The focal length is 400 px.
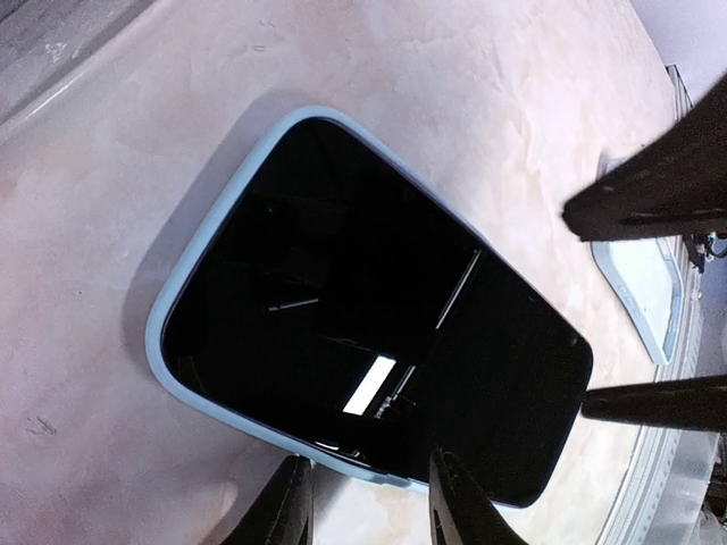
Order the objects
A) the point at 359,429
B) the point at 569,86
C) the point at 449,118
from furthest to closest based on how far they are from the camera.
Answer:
the point at 569,86 > the point at 449,118 > the point at 359,429

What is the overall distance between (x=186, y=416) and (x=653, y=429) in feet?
1.072

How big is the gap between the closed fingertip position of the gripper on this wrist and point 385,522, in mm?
32

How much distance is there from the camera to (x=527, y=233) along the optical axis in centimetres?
15.1

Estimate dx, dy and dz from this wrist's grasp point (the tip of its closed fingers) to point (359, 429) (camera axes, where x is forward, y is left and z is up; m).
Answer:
(0.000, 0.003, 0.012)

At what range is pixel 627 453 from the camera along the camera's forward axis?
214 millimetres

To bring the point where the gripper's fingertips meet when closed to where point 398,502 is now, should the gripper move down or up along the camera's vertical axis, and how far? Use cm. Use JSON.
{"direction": "down", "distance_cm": 2.2}

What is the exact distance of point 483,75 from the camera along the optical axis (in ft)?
0.474

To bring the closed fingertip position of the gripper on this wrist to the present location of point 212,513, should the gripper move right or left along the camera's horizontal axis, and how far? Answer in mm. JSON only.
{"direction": "left", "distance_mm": 39}

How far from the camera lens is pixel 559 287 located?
0.162 meters

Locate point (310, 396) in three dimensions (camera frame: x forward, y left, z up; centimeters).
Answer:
(8.9, 1.2, -2.8)

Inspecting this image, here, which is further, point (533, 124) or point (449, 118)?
point (533, 124)

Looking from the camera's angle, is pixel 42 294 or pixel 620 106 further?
pixel 620 106

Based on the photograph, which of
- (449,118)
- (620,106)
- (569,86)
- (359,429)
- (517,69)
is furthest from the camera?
(620,106)

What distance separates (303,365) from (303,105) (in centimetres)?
6.8

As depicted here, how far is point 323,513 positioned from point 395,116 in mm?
120

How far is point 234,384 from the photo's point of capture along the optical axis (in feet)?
0.264

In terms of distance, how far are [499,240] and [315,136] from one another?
3.19 inches

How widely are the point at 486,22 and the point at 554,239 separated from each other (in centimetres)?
10.2

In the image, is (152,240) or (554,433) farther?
(554,433)

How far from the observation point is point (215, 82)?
0.089 m

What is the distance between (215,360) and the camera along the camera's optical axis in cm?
7.8

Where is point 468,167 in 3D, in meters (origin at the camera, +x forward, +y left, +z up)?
(0.135, -0.036, 0.037)

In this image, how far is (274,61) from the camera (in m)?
0.098

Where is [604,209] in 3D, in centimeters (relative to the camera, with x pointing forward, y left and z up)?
(8.1, -5.6, 1.5)

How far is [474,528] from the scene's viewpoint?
0.060 meters

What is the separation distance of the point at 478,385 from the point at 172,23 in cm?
13.5
